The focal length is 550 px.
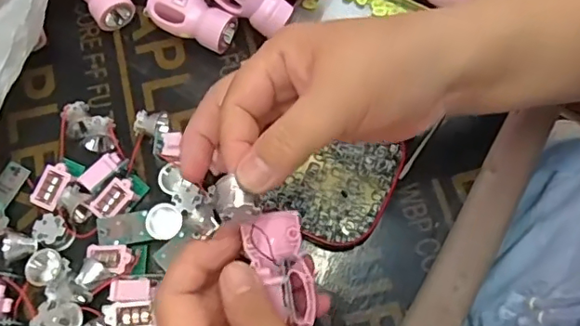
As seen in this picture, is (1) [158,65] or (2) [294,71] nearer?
(2) [294,71]

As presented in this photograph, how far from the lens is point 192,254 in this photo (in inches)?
10.41

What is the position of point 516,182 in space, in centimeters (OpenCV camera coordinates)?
(15.3, 1.3, 37.2)

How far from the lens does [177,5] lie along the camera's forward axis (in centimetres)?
39.3

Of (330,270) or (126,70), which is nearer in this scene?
(330,270)

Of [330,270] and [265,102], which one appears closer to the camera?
[265,102]

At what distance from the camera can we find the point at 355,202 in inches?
14.78

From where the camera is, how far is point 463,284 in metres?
0.348

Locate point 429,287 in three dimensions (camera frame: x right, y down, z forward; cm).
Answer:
(8.9, 7.9, 35.1)

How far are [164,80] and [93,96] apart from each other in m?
0.054

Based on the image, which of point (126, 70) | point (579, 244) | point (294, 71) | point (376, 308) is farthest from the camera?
point (126, 70)

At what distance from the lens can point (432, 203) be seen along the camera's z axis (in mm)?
375

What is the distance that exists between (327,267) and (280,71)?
153 mm

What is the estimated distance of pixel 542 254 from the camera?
0.344 meters

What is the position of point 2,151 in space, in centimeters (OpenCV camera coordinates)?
(-20.3, -0.8, 38.5)

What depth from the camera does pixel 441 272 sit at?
354mm

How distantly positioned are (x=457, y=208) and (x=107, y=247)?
0.233 m

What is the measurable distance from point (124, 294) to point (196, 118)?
0.125 meters

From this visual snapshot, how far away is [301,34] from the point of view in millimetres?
261

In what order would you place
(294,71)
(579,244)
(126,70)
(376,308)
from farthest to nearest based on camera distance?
(126,70)
(376,308)
(579,244)
(294,71)

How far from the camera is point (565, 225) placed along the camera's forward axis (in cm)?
34.3

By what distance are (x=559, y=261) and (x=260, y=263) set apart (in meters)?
0.180

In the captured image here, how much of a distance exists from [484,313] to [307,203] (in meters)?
0.136
